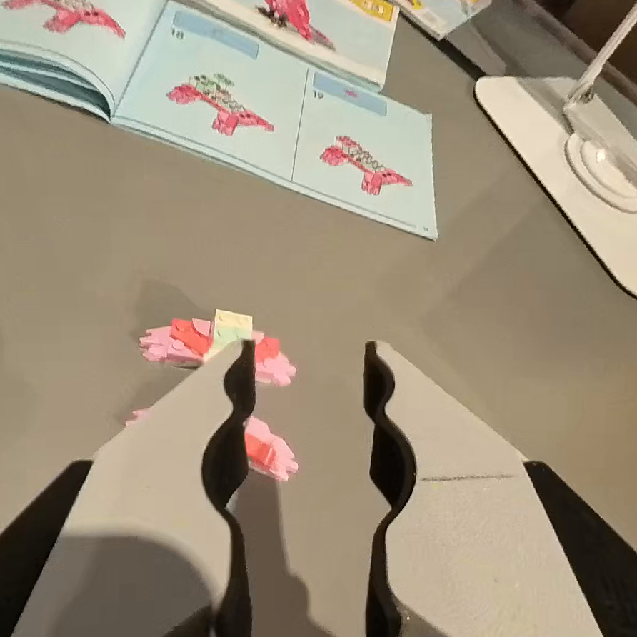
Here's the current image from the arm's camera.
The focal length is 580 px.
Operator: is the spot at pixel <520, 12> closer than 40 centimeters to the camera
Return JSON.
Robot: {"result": false}
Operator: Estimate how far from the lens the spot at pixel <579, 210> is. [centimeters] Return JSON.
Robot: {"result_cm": 44.6}
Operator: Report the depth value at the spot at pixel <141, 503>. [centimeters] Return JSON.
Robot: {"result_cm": 8.3}
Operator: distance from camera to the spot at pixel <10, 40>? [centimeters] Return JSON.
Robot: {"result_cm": 30.4}
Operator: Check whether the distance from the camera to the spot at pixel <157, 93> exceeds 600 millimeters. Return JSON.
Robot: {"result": false}
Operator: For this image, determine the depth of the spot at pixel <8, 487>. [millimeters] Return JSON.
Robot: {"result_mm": 198}
